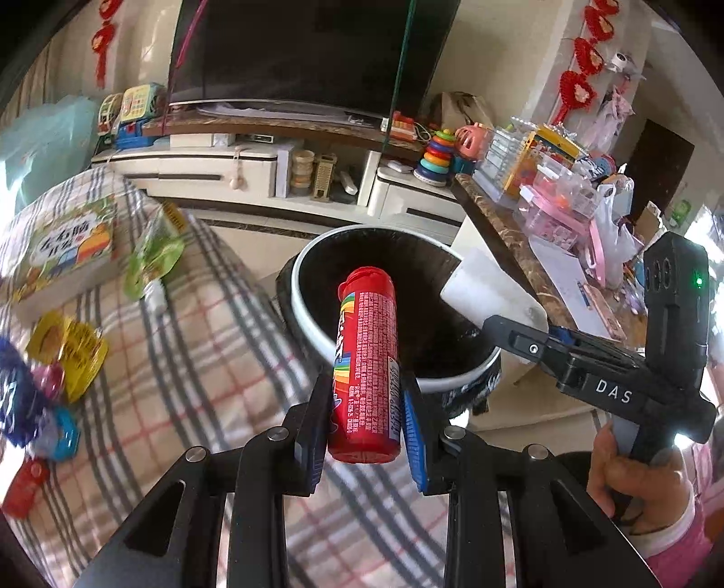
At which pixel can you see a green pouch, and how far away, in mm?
(154, 258), 197 mm

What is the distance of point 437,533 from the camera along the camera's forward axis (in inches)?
5.23

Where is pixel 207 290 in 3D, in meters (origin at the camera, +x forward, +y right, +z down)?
(0.211, -0.136, -0.018)

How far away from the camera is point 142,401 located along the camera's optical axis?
0.139 metres

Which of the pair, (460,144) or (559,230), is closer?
(559,230)

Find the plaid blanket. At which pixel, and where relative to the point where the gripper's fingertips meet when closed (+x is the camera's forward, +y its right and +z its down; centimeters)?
(190, 362), offset (4.1, -12.8, 0.3)

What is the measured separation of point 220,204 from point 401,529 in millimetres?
1295

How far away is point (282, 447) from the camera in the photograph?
72 mm

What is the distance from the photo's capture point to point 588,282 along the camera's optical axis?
0.516m

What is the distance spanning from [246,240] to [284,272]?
35.70 inches

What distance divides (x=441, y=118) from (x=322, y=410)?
4.500 feet

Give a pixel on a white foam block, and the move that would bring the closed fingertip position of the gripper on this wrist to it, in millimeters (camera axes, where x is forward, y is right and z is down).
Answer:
(489,293), offset (25, 74, -45)

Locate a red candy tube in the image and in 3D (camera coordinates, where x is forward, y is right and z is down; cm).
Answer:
(365, 371), at (10.2, 0.0, 2.2)

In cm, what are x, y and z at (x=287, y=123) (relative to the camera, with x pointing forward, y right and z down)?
(87.0, -30.2, -72.3)

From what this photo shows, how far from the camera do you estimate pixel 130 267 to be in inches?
8.12

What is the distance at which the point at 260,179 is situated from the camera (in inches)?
39.07

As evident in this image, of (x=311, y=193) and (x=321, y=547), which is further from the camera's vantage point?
(x=311, y=193)

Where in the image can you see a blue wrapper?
(18, 406)

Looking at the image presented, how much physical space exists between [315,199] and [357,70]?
610mm

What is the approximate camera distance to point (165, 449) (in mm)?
128

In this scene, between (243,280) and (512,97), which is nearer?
(243,280)

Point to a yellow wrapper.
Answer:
(73, 353)

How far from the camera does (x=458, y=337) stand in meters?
0.301
